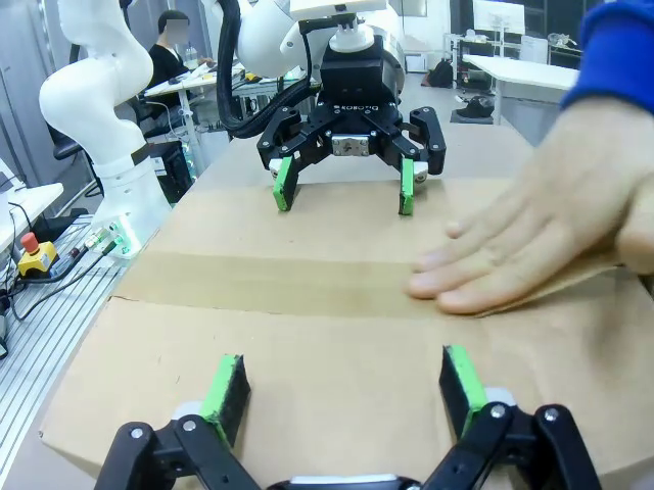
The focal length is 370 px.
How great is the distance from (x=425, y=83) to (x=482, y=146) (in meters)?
4.326

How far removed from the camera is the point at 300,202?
0.287 meters

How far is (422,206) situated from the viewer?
26.6 centimetres

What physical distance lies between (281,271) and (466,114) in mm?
2345

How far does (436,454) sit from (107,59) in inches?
26.98

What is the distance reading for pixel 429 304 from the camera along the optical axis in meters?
0.192

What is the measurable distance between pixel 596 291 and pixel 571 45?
768.7 cm

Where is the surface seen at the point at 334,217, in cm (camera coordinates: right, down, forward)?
(0.5, -2.7, 26.5)

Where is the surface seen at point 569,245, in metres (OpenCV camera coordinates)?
(0.118, -0.005, 0.153)

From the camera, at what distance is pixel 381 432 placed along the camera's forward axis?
12.4 cm

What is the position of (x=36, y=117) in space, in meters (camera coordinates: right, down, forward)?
(-2.412, -1.136, 2.218)

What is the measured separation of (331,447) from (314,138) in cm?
23.2

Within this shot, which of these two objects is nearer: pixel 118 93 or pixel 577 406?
pixel 577 406

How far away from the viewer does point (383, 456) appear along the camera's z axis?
116 mm

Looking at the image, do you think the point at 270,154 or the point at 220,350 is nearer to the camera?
the point at 220,350

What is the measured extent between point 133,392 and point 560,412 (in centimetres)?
16.5

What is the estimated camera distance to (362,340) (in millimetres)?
160

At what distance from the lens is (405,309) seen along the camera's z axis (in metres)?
0.180

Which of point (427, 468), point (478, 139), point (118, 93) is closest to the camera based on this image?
point (427, 468)

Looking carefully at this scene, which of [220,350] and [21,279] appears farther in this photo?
[21,279]

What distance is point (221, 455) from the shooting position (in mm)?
85

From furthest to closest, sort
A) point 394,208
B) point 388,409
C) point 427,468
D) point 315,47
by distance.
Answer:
point 315,47, point 394,208, point 388,409, point 427,468

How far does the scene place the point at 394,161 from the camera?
28.1cm
